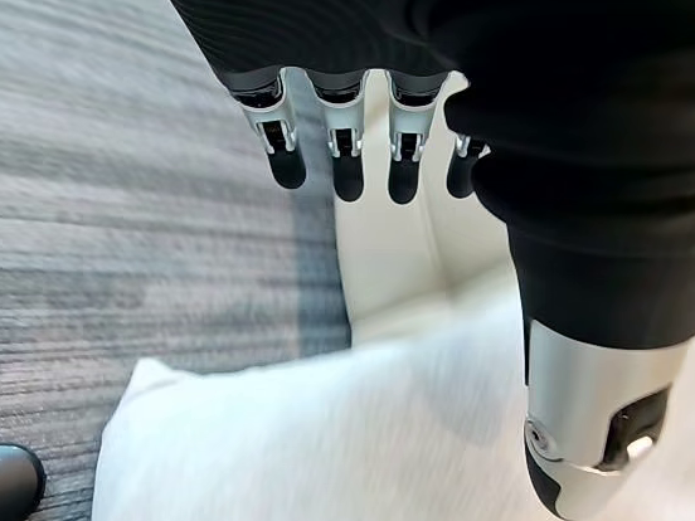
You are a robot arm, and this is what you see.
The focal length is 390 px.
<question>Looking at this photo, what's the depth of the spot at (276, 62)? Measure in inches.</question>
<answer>3.8 inches</answer>
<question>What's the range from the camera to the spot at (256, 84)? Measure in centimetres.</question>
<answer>11.6 centimetres</answer>
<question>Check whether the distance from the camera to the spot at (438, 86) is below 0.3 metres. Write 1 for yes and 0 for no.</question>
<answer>1</answer>
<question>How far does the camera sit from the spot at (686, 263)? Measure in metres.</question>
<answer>0.048 metres</answer>
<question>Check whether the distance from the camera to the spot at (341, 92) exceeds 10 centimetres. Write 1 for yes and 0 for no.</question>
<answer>1</answer>
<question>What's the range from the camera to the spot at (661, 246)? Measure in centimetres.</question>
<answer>4.6 centimetres</answer>
